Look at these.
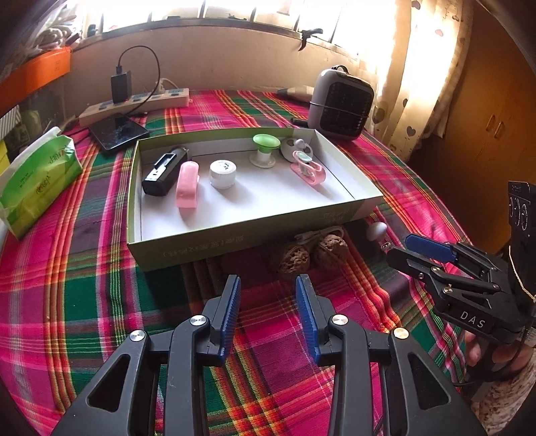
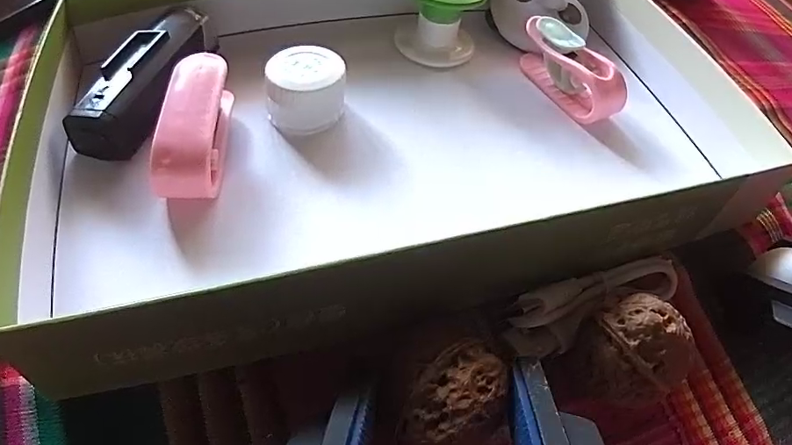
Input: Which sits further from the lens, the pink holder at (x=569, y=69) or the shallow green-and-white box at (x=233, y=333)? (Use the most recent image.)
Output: the pink holder
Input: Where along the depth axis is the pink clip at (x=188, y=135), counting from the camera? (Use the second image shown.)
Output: ~13.7 centimetres
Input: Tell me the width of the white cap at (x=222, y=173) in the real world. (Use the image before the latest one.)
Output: ~2.6 centimetres
